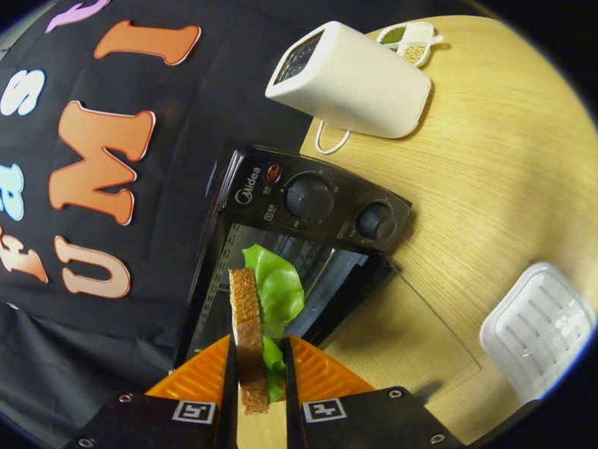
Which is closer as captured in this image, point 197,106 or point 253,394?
point 253,394

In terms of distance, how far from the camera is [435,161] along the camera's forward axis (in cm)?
24.6

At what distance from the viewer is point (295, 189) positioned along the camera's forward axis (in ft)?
0.583

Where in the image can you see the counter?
(507, 167)

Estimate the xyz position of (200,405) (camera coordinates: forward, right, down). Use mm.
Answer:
(56, -29, 69)

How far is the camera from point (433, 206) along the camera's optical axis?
24.1 cm

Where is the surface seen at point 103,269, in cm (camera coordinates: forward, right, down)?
(60.6, -62.6, 16.1)

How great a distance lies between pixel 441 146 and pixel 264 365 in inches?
11.54

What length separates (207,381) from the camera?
0.078 meters

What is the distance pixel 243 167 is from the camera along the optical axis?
0.164 m

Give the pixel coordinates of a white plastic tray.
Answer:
(541, 330)

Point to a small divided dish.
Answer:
(409,40)

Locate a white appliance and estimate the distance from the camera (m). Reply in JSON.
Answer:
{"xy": [352, 84], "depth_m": 0.215}

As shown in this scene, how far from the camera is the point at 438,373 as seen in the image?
16.0cm

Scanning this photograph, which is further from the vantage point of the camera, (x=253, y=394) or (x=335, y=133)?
(x=335, y=133)

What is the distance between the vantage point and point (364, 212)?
21.3cm

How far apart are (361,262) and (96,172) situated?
65.9 centimetres

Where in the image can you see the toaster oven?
(295, 250)

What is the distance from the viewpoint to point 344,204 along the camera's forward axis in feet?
0.666

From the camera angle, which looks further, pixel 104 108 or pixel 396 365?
pixel 104 108

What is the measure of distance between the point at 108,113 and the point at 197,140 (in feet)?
0.853

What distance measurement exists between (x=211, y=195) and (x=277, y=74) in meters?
0.395

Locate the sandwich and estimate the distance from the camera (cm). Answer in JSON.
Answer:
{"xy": [253, 333], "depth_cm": 11.4}
